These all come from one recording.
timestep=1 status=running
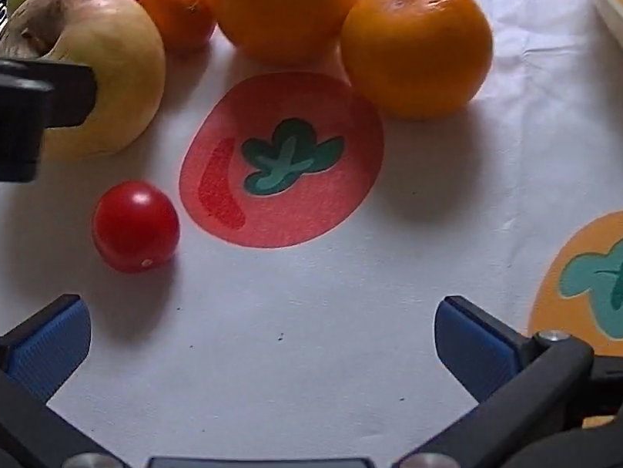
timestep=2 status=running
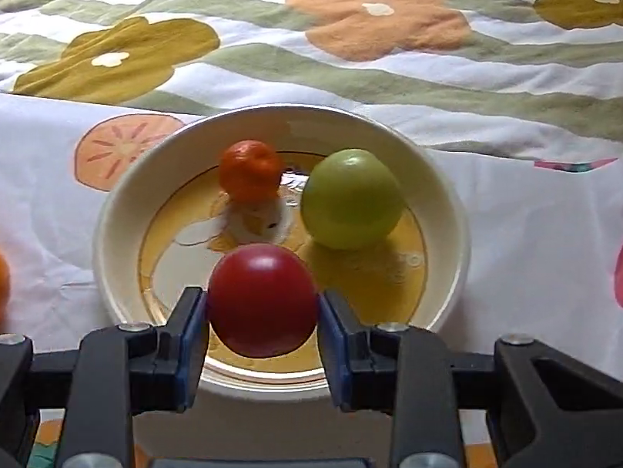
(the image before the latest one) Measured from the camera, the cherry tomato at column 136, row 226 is 18.8 cm away.
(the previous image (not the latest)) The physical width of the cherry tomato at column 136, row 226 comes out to 3.1 cm.
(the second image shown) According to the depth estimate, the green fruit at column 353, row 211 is 29.0 cm from the camera.
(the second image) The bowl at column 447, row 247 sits 29.1 cm from the camera.
